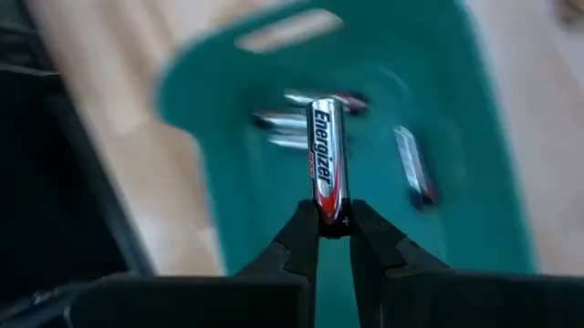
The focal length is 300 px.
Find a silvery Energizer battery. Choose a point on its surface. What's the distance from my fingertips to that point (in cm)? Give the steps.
Where the fingertips would meet: pixel (325, 216), depth ≈ 10.9 cm
Silvery Energizer battery: pixel (327, 150), depth ≈ 10.0 cm
Forward = object depth - fingertip depth = 10.0 - 10.9 = -0.9 cm
Right of the fingertips ≈ 0.0 cm
Down from the fingertips ≈ -2.4 cm
Straight-line distance = sqrt(forward^2 + right^2 + down^2) = sqrt((-0.9)^2 + 0.0^2 + (-2.4)^2) = 2.6 cm
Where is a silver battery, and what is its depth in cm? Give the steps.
Location: (422, 192)
Opposite edges: (405, 127), (425, 204)
Size in pixels = sqrt((425 - 405)^2 + (204 - 127)^2) = 80 px
Actual size ≈ 5.0 cm
Depth = focal length * actual size / size in pixels = 300 * 5.0 / 80 = 18.8 cm
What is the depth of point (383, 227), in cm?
8.2
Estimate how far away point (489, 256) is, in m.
0.178
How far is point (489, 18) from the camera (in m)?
0.173
